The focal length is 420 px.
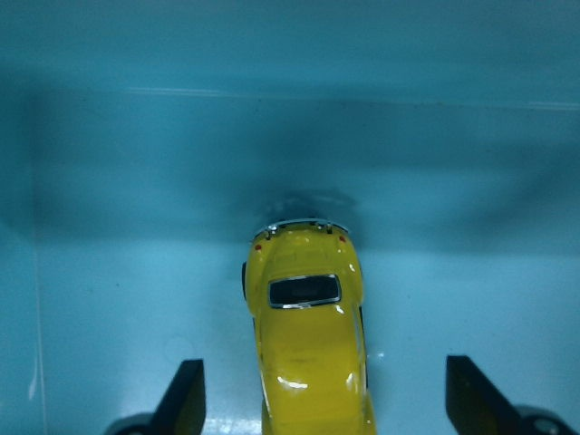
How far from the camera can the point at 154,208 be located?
182mm

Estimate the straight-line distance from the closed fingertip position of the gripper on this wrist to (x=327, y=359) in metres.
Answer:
0.009

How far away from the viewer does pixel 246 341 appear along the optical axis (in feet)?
0.624

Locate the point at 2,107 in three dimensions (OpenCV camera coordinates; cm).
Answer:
(-11.2, -4.3, 16.2)

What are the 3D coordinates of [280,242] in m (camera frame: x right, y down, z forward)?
(-0.004, 0.010, 0.162)

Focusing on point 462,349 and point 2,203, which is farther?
point 462,349

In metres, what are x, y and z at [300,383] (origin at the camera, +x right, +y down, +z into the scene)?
(0.003, 0.060, 0.153)

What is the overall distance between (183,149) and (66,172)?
5.1cm

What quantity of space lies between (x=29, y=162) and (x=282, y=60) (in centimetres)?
11.7

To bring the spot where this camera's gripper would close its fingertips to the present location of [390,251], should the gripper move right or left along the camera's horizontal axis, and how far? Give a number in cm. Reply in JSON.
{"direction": "right", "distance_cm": 3.1}

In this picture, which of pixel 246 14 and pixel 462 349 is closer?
pixel 246 14

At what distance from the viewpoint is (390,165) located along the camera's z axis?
0.589 feet

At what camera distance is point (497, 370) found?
0.192 metres

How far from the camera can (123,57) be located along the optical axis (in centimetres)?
14.4

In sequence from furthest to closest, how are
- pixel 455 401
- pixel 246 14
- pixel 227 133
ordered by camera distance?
1. pixel 227 133
2. pixel 455 401
3. pixel 246 14

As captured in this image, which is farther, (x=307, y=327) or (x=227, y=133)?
(x=227, y=133)

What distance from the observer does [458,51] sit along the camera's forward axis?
131 mm

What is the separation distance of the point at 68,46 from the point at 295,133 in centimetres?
8.7

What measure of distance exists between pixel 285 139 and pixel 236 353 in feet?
0.323

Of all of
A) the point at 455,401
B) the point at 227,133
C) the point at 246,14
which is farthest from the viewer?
the point at 227,133

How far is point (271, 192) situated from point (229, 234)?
0.026 meters

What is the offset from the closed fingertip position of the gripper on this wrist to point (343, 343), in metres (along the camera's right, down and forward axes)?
(0.007, -0.012, -0.006)

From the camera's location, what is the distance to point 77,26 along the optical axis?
120mm

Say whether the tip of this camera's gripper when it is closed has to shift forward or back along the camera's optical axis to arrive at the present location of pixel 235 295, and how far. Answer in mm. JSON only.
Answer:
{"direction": "forward", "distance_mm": 27}

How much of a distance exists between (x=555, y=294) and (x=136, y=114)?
199mm

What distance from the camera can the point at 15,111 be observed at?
0.169 metres

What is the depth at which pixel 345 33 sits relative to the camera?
0.125 m
